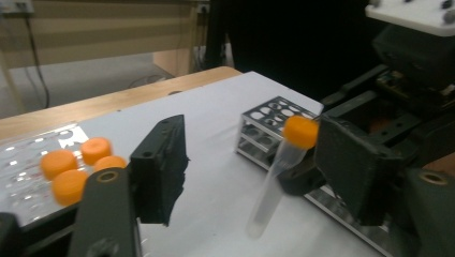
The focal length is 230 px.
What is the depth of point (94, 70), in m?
2.05
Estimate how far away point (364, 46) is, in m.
0.96
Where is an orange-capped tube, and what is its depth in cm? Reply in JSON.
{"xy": [96, 147], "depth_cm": 16.8}
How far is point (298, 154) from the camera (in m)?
0.14
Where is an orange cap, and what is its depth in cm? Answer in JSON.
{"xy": [301, 126], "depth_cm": 13.7}
